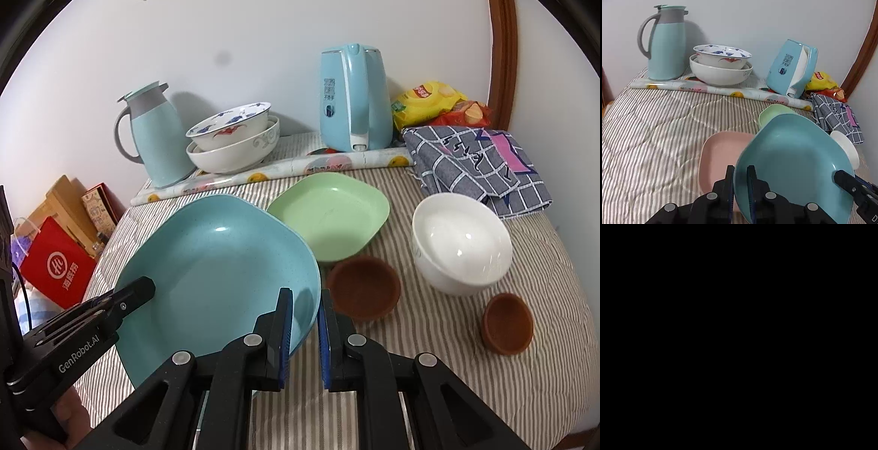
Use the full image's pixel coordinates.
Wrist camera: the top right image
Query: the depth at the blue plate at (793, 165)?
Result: 140 mm
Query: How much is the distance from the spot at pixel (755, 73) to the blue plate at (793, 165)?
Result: 474 mm
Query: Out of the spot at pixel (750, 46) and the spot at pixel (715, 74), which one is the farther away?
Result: The spot at pixel (750, 46)
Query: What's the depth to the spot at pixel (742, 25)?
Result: 428 mm
